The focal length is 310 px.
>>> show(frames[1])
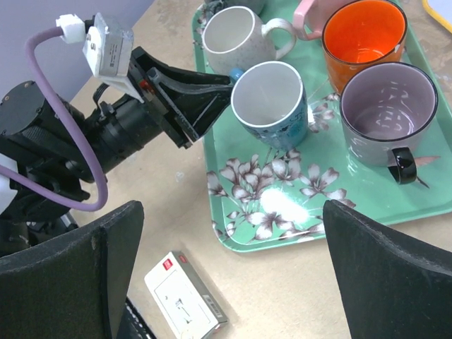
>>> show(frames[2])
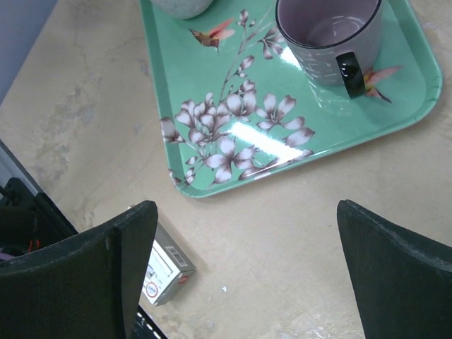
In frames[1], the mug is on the right.
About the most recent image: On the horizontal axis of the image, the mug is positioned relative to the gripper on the right.
